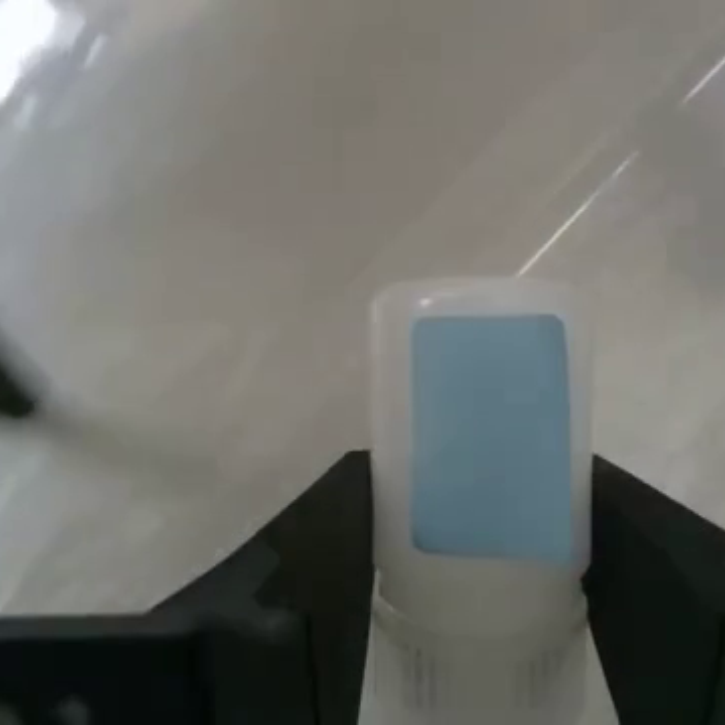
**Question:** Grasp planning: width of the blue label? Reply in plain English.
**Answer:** The blue label measures 2.0 cm across.

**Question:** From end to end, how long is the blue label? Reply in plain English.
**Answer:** The object referred to as the blue label is roughly 3.0 cm long.

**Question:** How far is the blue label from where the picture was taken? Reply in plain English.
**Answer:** The blue label is at a depth of 8.2 cm.

